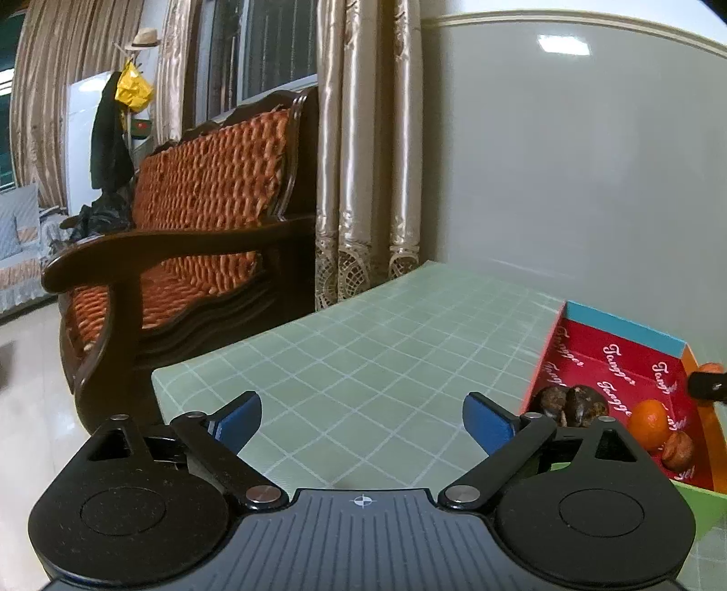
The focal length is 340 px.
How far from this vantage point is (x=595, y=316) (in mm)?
317

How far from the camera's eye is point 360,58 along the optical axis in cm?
51.5

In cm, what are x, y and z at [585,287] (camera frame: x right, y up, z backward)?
(40.8, 4.9, -52.5)

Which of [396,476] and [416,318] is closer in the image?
[396,476]

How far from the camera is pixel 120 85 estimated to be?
4.536 feet

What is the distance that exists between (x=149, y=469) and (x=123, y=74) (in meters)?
2.574

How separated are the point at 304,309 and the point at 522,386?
59.1cm

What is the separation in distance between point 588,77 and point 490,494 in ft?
2.218

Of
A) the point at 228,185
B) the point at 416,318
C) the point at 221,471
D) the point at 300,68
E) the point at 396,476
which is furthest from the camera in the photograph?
the point at 300,68

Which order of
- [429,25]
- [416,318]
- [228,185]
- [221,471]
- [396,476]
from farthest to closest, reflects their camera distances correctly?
1. [228,185]
2. [429,25]
3. [416,318]
4. [396,476]
5. [221,471]

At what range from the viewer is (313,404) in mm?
266

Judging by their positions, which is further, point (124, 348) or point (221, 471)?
point (124, 348)

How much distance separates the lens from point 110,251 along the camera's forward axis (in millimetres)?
421

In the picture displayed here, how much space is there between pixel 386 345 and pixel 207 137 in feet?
3.558

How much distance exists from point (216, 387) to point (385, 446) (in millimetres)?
157

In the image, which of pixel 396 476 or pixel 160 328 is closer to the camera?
pixel 396 476

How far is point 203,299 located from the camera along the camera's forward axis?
0.684m

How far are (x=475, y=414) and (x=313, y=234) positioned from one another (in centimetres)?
67.2

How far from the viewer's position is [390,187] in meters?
0.663

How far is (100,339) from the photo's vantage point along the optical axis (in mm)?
486

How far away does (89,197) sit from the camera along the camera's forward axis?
156.5 cm

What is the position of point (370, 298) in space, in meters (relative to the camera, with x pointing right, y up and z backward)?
(0.010, 0.021, -0.474)

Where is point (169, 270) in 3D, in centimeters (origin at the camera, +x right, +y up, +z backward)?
(-74.9, 16.9, -116.3)
